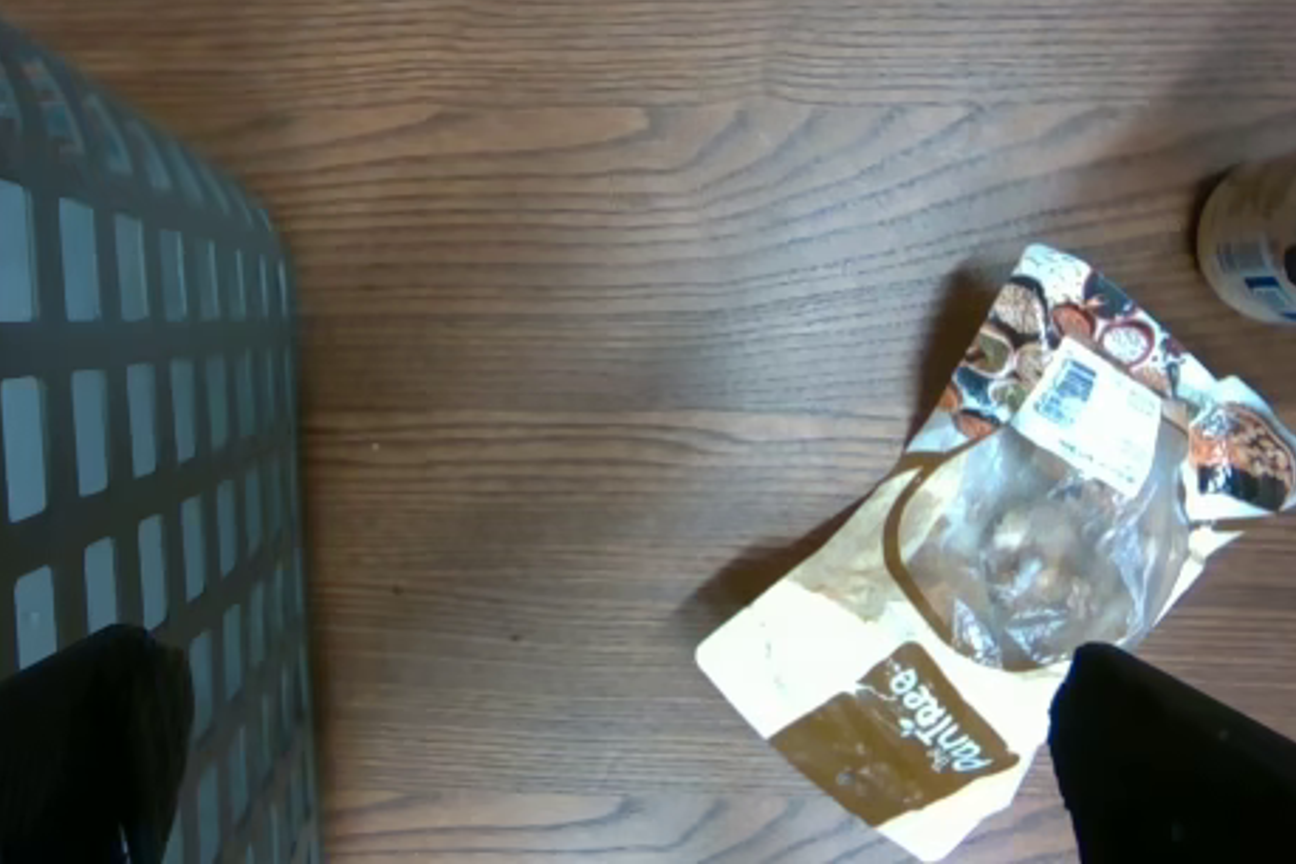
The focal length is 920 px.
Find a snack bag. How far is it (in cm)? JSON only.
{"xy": [1037, 535], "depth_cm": 34.1}
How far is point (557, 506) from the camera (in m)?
0.379
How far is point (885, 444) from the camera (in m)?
0.372
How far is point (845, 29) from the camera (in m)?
0.365
